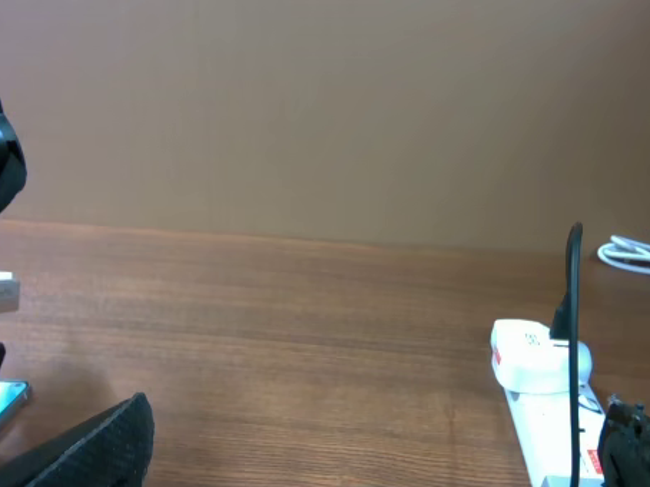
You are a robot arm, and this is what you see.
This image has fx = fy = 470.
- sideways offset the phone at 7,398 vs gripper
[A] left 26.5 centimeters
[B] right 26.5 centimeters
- [A] left 26.5 centimeters
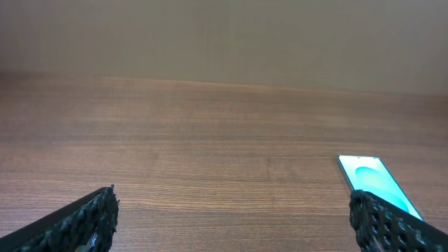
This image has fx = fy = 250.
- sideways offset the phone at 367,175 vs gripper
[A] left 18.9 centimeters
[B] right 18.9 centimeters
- [B] right 18.9 centimeters
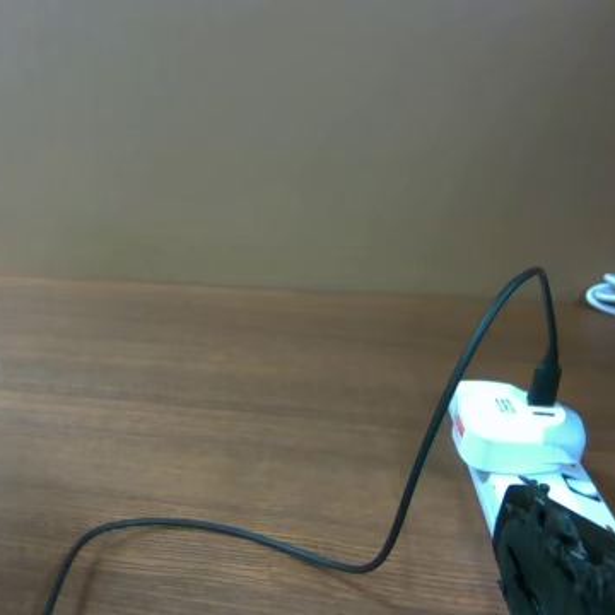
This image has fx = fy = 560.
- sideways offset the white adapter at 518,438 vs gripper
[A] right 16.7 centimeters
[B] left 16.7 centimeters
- [A] right 16.7 centimeters
